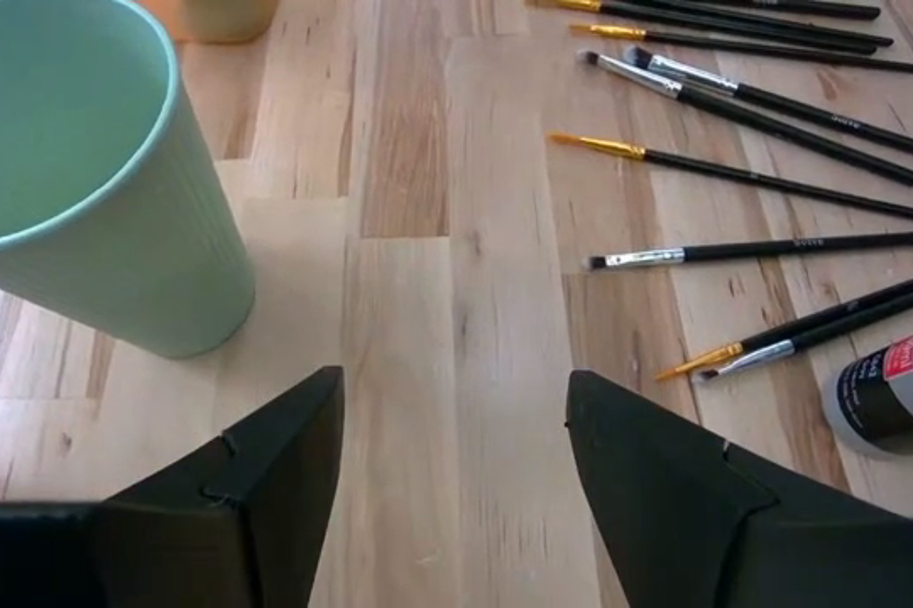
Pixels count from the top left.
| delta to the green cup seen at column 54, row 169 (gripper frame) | 128 mm to the left, then 38 mm up, then 86 mm forward. |
